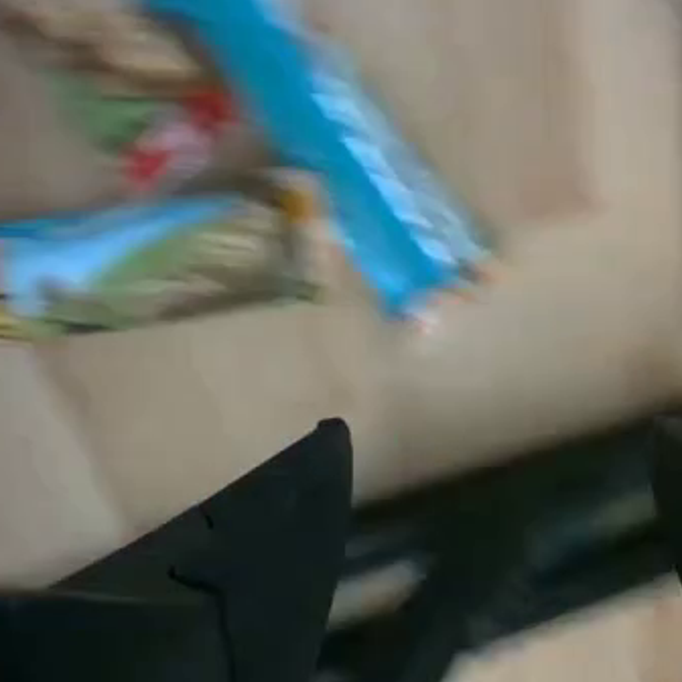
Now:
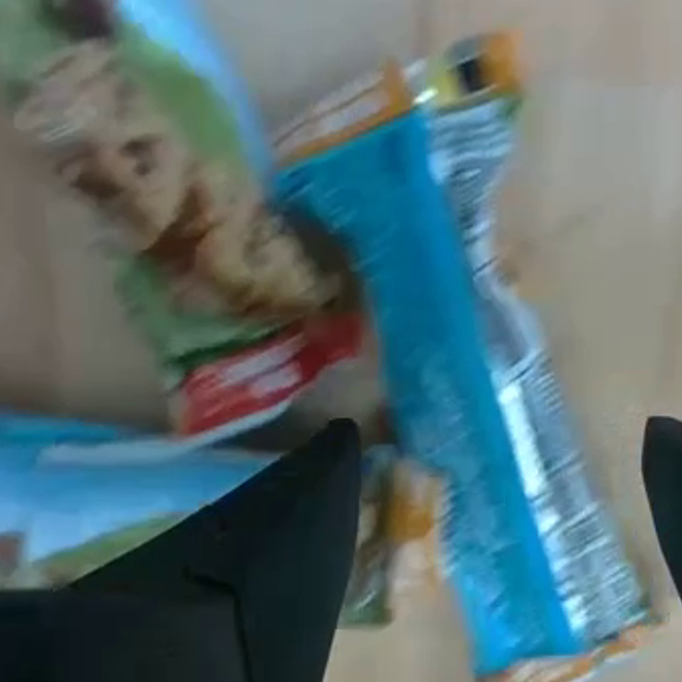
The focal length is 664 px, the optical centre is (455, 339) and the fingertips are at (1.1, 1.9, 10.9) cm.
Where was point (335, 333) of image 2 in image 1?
[217, 98]
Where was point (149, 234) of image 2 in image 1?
[69, 50]
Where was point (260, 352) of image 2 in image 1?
[172, 122]
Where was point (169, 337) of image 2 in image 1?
[105, 126]
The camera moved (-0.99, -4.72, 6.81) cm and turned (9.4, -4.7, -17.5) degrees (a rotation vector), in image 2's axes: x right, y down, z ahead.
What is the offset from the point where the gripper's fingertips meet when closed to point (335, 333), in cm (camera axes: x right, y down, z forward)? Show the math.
Same point in image 1: (217, 98)
Lens distortion: small
Without the rotation = (217, 98) rotated by (-9.4, 4.7, 17.5) degrees = (347, 170)
Disparity in y = 170 - 333 = -163 px
Pixels from centre = 170 - 339 = -169 px
Depth = (focal length × move down - pixels from centre × move ahead) / disparity = (664 × (-4.72) - (-169) × 6.81) / (-163) = (-3134.08 - (-1150.89)) / (-163) = -1983.19 / (-163) = 12.2 cm
Right of the camera = (x - centre x) × depth / focal length = (335 - 455) × 12.2 / 664 = -2.2 cm
Down from the camera = (y - centre y) × depth / focal length = (333 - 339) × 12.2 / 664 = -0.1 cm
Offset = (right, down, depth) - fingertips = (-2.2, -0.1, 12.2) - (1.1, 1.9, 10.9) = (-3.3, -2.0, 1.3) cm
Between the fingers? no
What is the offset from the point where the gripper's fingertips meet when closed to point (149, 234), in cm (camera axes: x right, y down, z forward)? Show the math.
Same point in image 1: (69, 50)
Lens distortion: small
Without the rotation = (69, 50) rotated by (-9.4, 4.7, 17.5) degrees = (237, 96)
Disparity in y = 96 - 234 = -138 px
Pixels from centre = 96 - 339 = -243 px
Depth = (focal length × move down - pixels from centre × move ahead) / disparity = (664 × (-4.72) - (-243) × 6.81) / (-138) = (-3134.08 - (-1654.83)) / (-138) = -1479.25 / (-138) = 10.7 cm
Right of the camera = (x - centre x) × depth / focal length = (149 - 455) × 10.7 / 664 = -4.9 cm
Down from the camera = (y - centre y) × depth / focal length = (234 - 339) × 10.7 / 664 = -1.7 cm
Offset = (right, down, depth) - fingertips = (-4.9, -1.7, 10.7) - (1.1, 1.9, 10.9) = (-6.0, -3.6, -0.2) cm
Between the fingers? no
